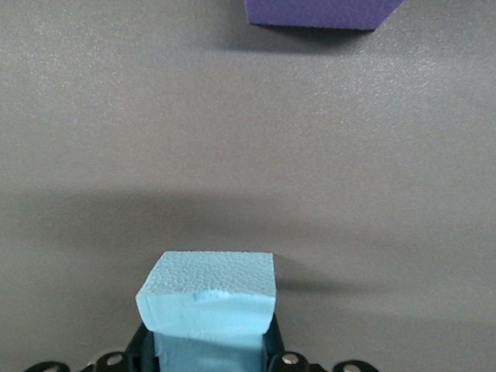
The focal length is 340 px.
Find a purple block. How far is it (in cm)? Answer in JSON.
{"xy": [323, 13], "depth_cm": 14.9}
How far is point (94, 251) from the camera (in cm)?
20.1
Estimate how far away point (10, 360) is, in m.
0.223
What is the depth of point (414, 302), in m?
0.187
